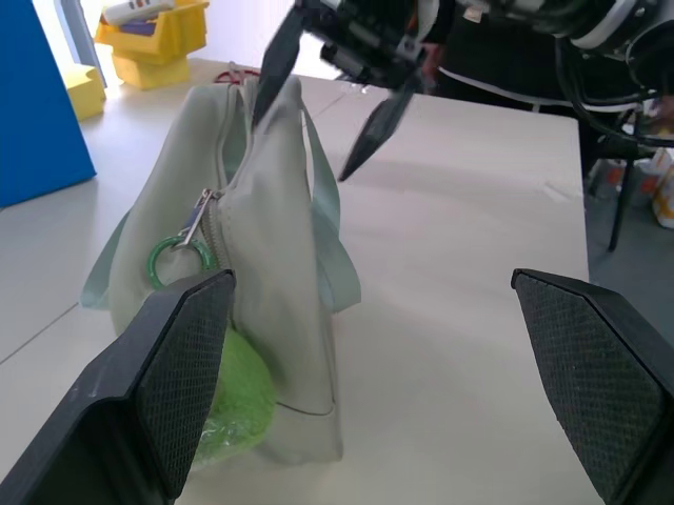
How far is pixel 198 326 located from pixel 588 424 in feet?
0.239

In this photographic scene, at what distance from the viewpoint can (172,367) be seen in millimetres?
68

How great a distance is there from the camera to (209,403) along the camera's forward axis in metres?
0.082

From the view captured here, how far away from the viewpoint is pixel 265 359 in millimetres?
174

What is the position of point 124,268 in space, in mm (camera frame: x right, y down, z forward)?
(-77, 5, 149)

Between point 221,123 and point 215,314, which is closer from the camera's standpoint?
point 215,314

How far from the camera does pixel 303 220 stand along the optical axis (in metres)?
0.168

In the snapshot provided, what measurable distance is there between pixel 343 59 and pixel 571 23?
0.160 m

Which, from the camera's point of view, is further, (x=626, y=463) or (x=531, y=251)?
(x=531, y=251)

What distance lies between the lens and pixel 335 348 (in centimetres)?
29.7

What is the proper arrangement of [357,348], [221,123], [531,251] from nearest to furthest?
1. [221,123]
2. [357,348]
3. [531,251]

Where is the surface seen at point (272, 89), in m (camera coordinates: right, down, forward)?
(-0.035, -0.088, 0.221)

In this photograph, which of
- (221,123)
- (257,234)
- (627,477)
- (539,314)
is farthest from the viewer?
(221,123)

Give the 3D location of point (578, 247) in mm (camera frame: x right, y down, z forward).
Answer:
(239, -6, 407)

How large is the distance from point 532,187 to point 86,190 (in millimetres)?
524

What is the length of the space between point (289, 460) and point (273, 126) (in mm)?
179

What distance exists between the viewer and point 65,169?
466 millimetres

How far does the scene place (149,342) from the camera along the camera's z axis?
6.5 cm

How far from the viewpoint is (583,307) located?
0.074 m

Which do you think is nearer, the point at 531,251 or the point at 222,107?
the point at 222,107

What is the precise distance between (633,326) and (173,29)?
0.813 metres

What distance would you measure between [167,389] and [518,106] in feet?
2.915

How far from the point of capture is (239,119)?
217mm
